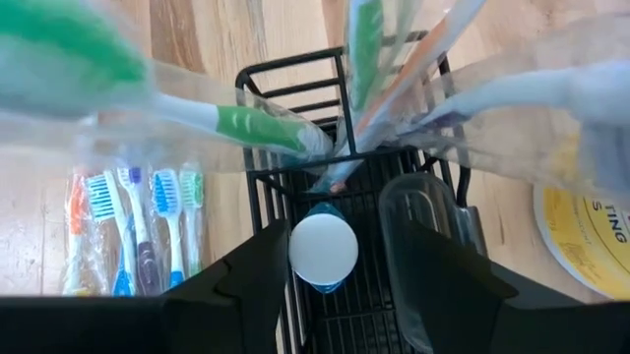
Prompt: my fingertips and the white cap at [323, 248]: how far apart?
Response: Something like 1.9 centimeters.

